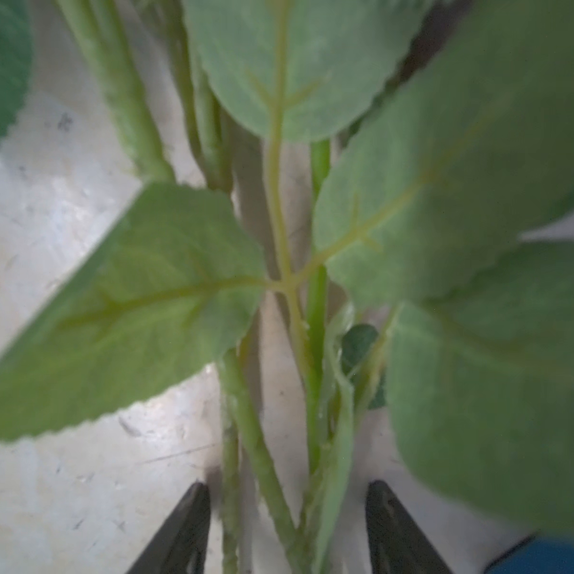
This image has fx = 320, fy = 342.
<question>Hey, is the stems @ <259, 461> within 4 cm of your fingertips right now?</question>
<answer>Yes.</answer>
